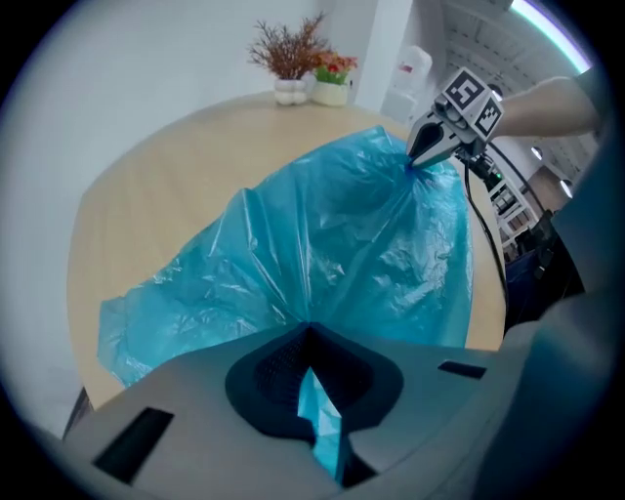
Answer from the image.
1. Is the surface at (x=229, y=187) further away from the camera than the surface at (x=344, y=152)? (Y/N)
N
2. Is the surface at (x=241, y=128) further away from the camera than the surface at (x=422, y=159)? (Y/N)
Y
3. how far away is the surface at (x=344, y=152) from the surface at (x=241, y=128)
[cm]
23.6 cm
